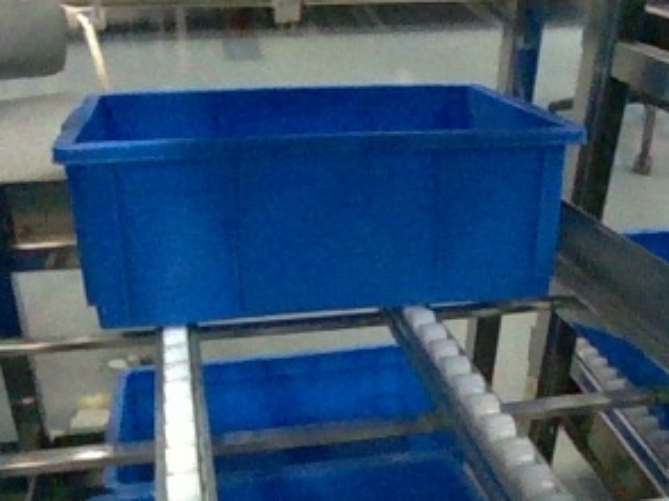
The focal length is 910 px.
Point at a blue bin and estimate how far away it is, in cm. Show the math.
Position in the image: (225, 205)
Edges: (73, 212), (558, 190)
Apparent size = sqrt((558 - 73)^2 + (212 - 190)^2) = 485 px
Real size: about 43.1 cm
Distance = focal length * real size / apparent size = 910 * 43.1 / 485 = 80.9 cm
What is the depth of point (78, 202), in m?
0.758
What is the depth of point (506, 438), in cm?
64.9
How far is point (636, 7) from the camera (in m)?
0.989
